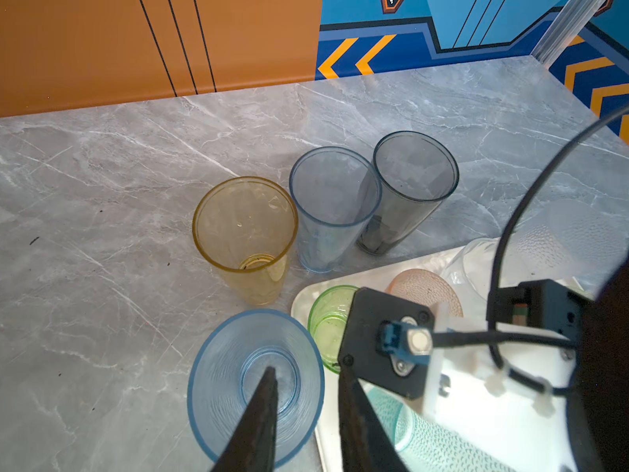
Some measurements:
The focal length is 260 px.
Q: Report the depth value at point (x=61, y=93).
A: 43.0 cm
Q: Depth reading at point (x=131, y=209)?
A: 36.0 cm
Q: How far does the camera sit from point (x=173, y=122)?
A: 43.7 cm
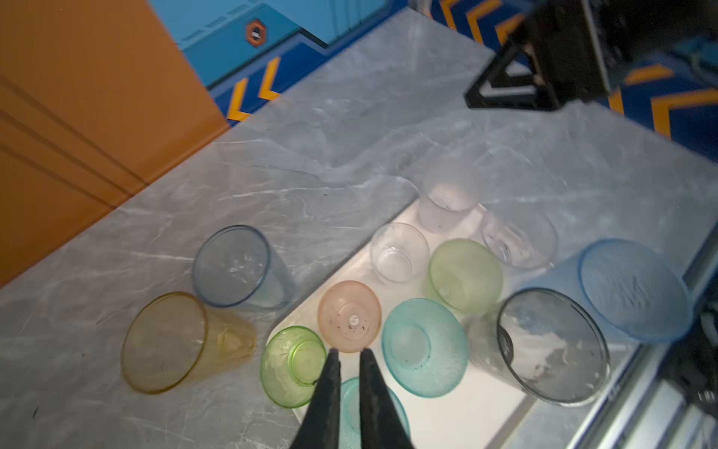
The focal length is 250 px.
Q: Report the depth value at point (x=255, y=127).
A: 53.6 cm
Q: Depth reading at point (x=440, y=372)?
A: 22.7 cm
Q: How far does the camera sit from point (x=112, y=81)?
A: 38.9 cm
